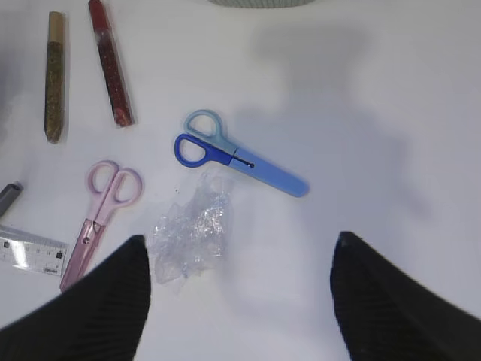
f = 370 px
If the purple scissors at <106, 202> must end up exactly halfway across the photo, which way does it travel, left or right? right
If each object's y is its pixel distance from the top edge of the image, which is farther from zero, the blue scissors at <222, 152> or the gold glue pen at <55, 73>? the blue scissors
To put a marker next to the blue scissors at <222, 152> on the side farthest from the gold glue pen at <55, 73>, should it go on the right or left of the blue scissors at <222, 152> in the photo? right
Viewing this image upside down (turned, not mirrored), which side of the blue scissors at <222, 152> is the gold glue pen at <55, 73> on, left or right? right
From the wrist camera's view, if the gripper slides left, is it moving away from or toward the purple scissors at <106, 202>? toward
